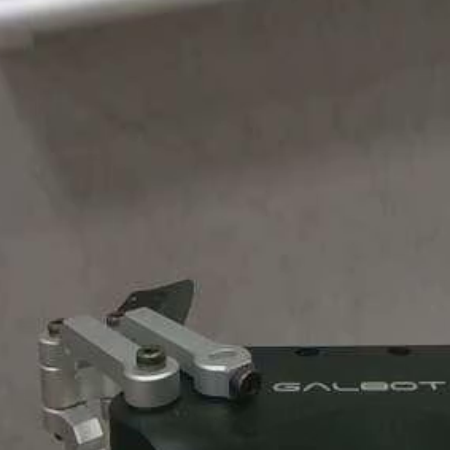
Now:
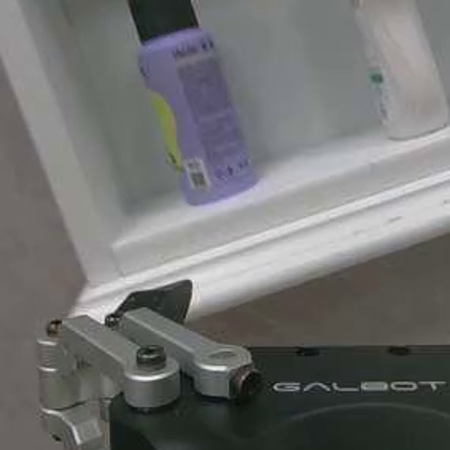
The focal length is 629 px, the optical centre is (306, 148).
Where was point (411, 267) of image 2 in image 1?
[287, 87]
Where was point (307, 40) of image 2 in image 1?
out of view
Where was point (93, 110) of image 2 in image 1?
out of view
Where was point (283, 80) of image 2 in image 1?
out of view
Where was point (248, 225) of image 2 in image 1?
out of view
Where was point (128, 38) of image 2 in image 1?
out of view
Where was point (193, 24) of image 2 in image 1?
out of view
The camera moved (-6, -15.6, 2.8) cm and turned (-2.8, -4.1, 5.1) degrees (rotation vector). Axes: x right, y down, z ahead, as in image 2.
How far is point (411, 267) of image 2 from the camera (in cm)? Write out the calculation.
Same point in image 1: (287, 87)
Lens distortion: small
Corrected for the turn = (287, 87) rotated by (2.8, 4.1, -5.1) degrees = (325, 56)
Shift in y = 56 - 267 = -211 px
Pixels from centre = 56 - 148 = -92 px
Depth = (focal length × move down - pixels from centre × move ahead) / shift = (629 × (-15.6) - (-92) × 2.8) / (-211) = (-9812.4 - (-257.6)) / (-211) = -9554.8 / (-211) = 45.3 cm
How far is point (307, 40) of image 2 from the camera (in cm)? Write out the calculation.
Same point in image 1: out of view, so can't triangulate
Depth ≈ 41.2 cm
